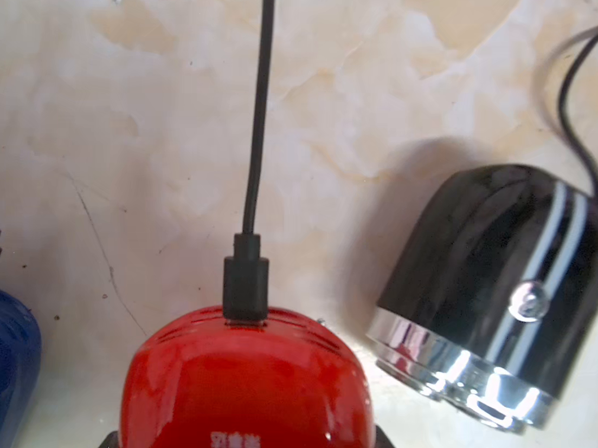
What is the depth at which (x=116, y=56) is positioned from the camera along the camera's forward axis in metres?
0.116

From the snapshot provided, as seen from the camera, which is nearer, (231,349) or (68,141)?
(231,349)

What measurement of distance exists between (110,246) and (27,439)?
7.0cm

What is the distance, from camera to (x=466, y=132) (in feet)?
0.471

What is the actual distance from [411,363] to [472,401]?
0.019 m

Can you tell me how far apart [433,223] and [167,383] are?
0.293 feet

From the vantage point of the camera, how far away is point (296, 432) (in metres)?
0.066

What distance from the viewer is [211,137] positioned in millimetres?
123

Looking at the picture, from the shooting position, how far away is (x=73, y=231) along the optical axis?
11.2cm

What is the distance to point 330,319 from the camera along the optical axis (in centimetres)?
13.2

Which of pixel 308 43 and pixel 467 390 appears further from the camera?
pixel 308 43

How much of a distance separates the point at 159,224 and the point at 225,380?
0.227 ft

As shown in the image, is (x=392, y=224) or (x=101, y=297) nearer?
(x=101, y=297)

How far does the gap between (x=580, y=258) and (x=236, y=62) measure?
115 mm

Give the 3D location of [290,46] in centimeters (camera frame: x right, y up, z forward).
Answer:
(-0.4, 5.6, 13.0)

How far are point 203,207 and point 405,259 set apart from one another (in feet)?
0.220

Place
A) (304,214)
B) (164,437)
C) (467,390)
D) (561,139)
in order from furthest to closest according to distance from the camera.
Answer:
(561,139), (304,214), (467,390), (164,437)

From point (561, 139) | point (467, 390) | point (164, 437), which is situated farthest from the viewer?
point (561, 139)

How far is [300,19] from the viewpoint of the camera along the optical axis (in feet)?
0.428

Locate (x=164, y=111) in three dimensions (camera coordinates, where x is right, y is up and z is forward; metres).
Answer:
(-0.046, 0.036, 0.120)

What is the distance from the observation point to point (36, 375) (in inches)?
3.85

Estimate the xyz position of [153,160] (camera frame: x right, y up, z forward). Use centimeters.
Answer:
(-5.0, 2.0, 11.9)

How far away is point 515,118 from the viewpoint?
0.484 feet
